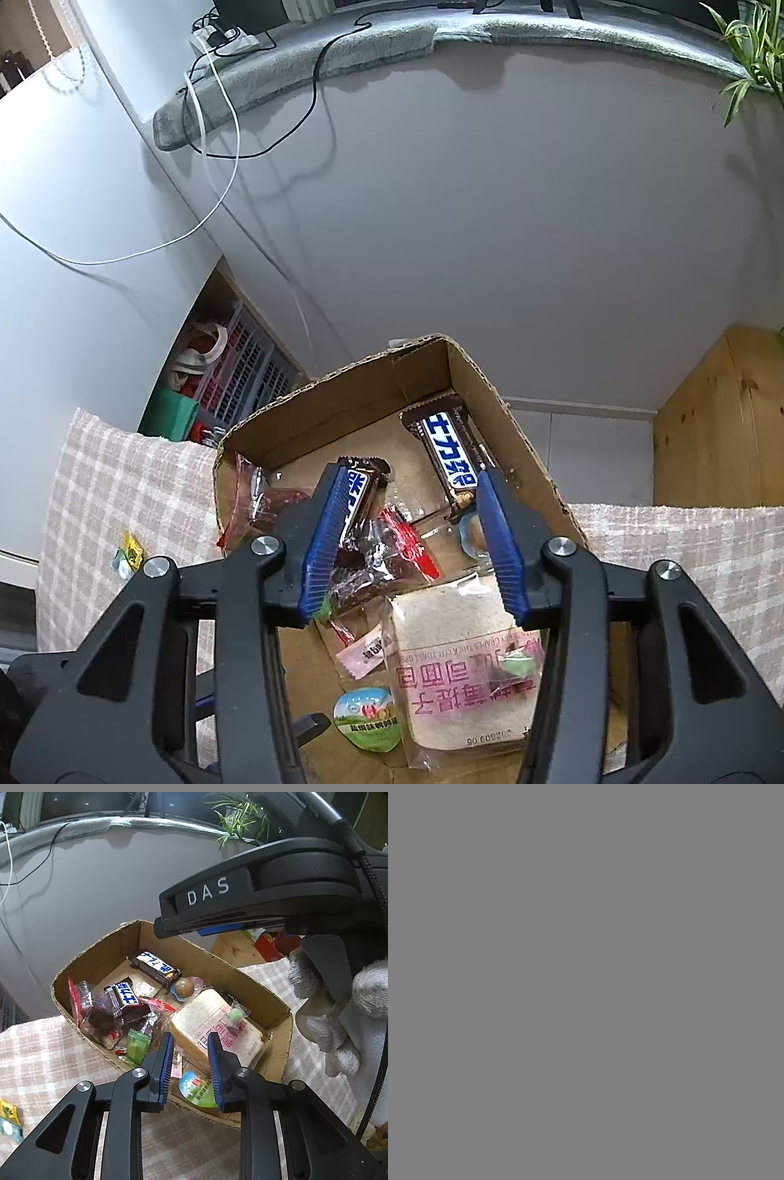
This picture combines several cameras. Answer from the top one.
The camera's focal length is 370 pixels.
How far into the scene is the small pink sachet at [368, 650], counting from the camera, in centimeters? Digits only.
18.7

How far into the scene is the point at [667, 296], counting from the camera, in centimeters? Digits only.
46.8

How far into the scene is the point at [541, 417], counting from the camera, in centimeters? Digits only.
91.8

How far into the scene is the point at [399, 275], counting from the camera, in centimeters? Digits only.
60.4

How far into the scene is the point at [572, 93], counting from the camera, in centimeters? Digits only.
26.0

